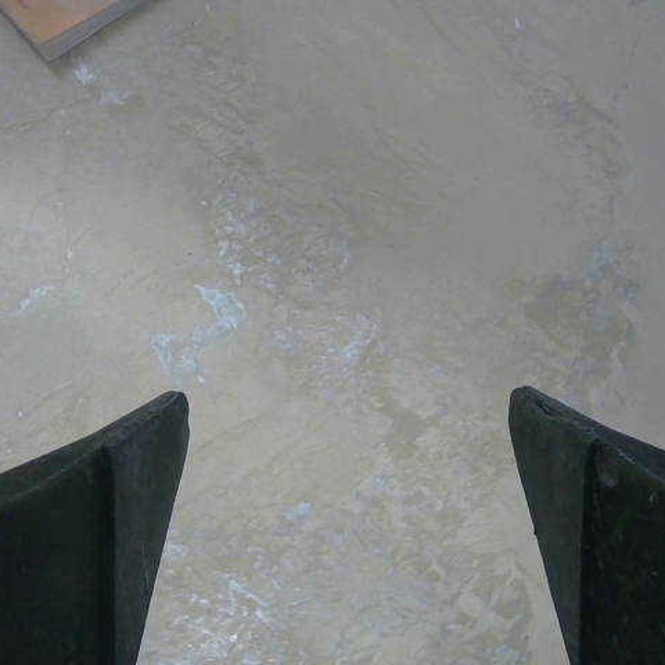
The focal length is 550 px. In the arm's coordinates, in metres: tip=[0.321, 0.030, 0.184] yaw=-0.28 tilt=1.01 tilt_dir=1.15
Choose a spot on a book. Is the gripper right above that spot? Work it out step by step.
Book: at (53, 27)
Going straight down, the gripper lands at: (281, 396)
Gap right in the image: about -0.127 m
Gap up in the image: about 0.200 m
Image right, in the arm's axes = (cos(yaw), sin(yaw)) = (cos(-0.28), sin(-0.28)) = (0.961, -0.276)
Image up, in the arm's axes = (-sin(yaw), cos(yaw)) = (0.276, 0.961)
Move = gap right * image right + gap up * image up = -0.127 * (0.961, -0.276) + 0.200 * (0.276, 0.961) = (-0.067, 0.227) m
Target = tip + move = (0.321, 0.030) + (-0.067, 0.227) = (0.254, 0.257) m
Distance to move = sqrt((-0.067)^2 + 0.227^2) = 0.237 m
Lined up (within 0.02 m)? 0.237 >= 0.02, so no
